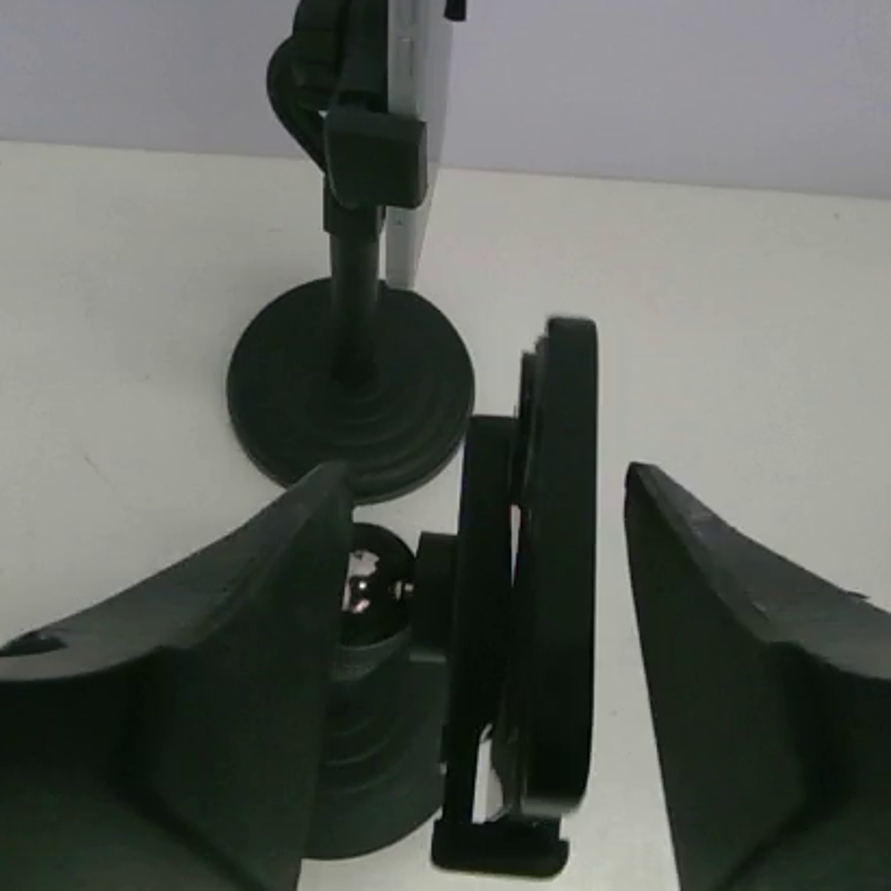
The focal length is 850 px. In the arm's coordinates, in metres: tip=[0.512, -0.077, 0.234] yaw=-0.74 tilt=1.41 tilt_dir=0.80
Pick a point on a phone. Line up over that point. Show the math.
Phone: at (421, 11)
Where the gripper would land: (413, 687)
Error right in the image ~ -0.018 m
Error up in the image ~ 0.094 m
Image right, in the arm's axes = (cos(yaw), sin(yaw)) = (cos(-0.74), sin(-0.74)) = (0.738, -0.674)
Image up, in the arm's axes = (-sin(yaw), cos(yaw)) = (0.674, 0.738)
Move = error right * image right + error up * image up = -0.018 * (0.738, -0.674) + 0.094 * (0.674, 0.738) = (0.050, 0.082) m
Target = tip + move = (0.512, -0.077) + (0.050, 0.082) = (0.562, 0.005) m
Distance to move = sqrt(0.050**2 + 0.082**2) = 0.096 m
Lined up already (within 0.02 m)? 0.096 >= 0.02, so no
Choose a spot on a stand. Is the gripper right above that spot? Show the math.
Stand: at (350, 371)
Where the gripper would land: (413, 687)
Error right in the image ~ -0.034 m
Error up in the image ~ 0.129 m
Image right, in the arm's axes = (cos(yaw), sin(yaw)) = (cos(-0.74), sin(-0.74)) = (0.738, -0.674)
Image up, in the arm's axes = (-sin(yaw), cos(yaw)) = (0.674, 0.738)
Move = error right * image right + error up * image up = -0.034 * (0.738, -0.674) + 0.129 * (0.674, 0.738) = (0.062, 0.118) m
Target = tip + move = (0.512, -0.077) + (0.062, 0.118) = (0.574, 0.041) m
Distance to move = sqrt(0.062**2 + 0.118**2) = 0.133 m
Lined up (within 0.02 m)? 0.133 >= 0.02, so no
